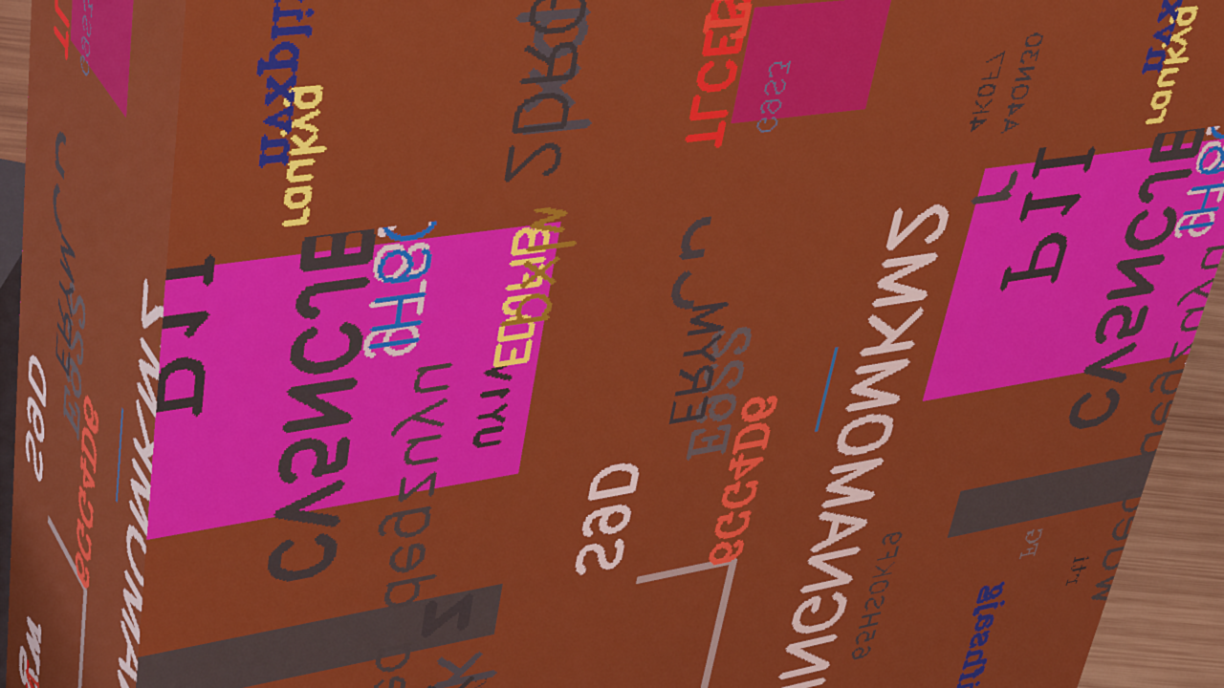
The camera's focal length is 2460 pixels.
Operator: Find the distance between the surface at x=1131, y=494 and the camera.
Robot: Close to 425mm.
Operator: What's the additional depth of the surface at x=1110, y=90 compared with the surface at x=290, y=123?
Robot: Approximately 67mm.
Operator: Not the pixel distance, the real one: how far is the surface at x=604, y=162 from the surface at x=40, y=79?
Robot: I get 79mm.
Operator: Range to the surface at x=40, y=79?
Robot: Somewhere near 339mm.
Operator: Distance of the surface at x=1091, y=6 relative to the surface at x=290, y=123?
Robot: Just about 124mm.
